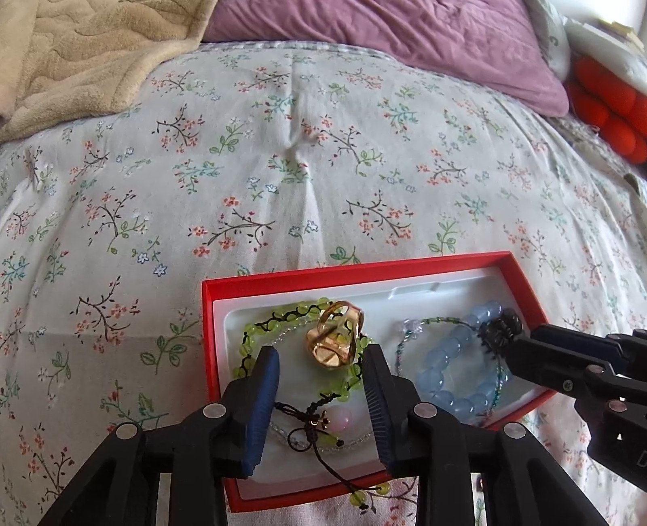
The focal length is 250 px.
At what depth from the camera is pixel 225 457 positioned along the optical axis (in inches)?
2.30

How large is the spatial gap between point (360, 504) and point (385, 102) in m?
0.350

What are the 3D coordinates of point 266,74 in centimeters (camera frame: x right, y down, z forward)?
(-6.7, -23.0, 28.2)

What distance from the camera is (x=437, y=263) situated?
0.148 metres

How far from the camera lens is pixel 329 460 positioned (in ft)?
0.318

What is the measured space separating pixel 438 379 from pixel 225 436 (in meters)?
0.099

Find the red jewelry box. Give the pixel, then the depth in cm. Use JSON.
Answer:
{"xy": [522, 291], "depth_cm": 14.9}

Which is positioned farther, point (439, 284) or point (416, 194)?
point (416, 194)

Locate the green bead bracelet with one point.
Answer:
(259, 328)

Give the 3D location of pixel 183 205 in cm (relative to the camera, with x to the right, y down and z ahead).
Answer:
(-10.5, -5.0, 19.8)

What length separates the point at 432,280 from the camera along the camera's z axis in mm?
153

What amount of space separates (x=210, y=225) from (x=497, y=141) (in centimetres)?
33.4

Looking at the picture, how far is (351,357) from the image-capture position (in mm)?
120

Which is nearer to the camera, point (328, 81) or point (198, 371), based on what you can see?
point (198, 371)

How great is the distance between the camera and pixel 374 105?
0.286 m

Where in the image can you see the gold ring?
[336,340]

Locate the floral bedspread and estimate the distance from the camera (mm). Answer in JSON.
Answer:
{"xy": [283, 162], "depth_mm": 237}

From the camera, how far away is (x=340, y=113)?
0.886 feet

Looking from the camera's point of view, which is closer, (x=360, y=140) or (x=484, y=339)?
(x=484, y=339)

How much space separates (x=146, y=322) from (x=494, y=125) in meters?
0.418

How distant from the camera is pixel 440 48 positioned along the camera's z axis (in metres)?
0.368
